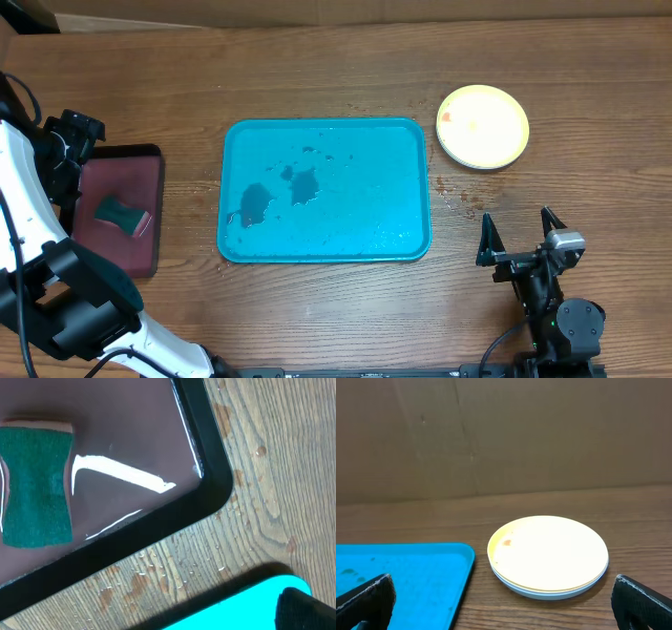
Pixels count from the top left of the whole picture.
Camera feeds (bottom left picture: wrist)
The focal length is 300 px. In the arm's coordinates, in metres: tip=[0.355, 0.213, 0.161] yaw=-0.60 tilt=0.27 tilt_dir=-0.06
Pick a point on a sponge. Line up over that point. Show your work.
Sponge: pixel (34, 483)
Where the gripper would land: (86, 476)
Gap right in the image ≈ -0.038 m
Gap up in the image ≈ 0.004 m
Image right, in the arm's axes = (cos(yaw), sin(yaw)) = (cos(-0.60), sin(-0.60)) = (0.825, -0.565)
Image up, in the arm's axes = (-sin(yaw), cos(yaw)) = (0.565, 0.825)
Move = gap right × image right + gap up × image up = -0.038 × (0.825, -0.565) + 0.004 × (0.565, 0.825) = (-0.029, 0.025) m
Goal = tip + move = (0.355, 0.213) + (-0.029, 0.025) = (0.326, 0.238) m
Length of the move = √((-0.029)² + 0.025²) = 0.038 m
Already lined up (within 0.02 m)? 0.038 ≥ 0.02, so no
